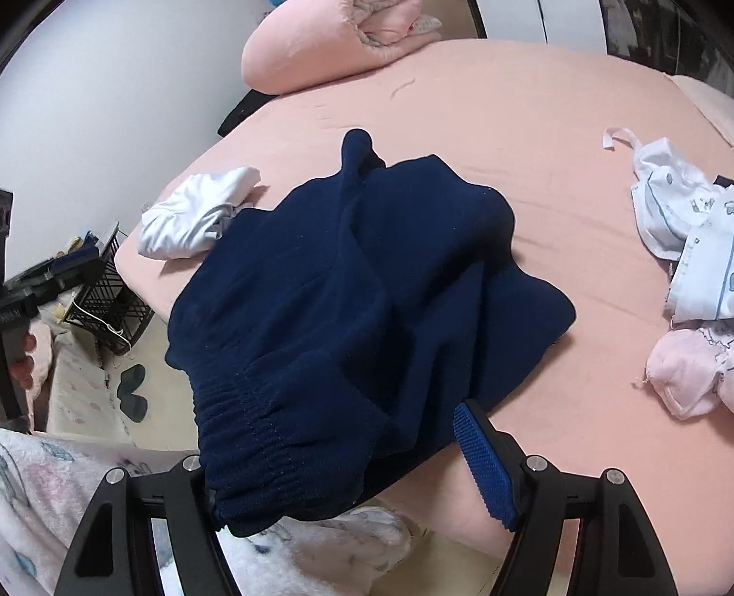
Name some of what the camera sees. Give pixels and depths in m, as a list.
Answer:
- black crate [110, 297]: 1.283 m

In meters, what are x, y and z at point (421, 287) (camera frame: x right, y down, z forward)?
(0.032, -0.006, 0.177)

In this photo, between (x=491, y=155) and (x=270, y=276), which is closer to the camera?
(x=270, y=276)

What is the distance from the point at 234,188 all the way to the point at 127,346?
151.3cm

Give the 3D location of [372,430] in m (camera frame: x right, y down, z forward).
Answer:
(0.002, 0.050, 0.106)

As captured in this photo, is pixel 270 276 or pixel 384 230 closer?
pixel 384 230

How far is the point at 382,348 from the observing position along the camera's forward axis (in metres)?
0.154

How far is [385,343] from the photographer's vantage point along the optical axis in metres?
0.156

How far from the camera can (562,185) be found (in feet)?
0.775

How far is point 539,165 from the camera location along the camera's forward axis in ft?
0.863

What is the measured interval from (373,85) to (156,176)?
5.958ft

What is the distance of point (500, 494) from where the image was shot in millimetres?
65

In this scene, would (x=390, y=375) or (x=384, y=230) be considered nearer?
(x=390, y=375)

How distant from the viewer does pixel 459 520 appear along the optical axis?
124 mm

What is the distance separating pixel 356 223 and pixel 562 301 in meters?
0.151

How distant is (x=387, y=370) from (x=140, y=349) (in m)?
1.599

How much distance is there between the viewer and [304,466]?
0.276 feet

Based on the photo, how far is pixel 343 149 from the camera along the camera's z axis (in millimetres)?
265
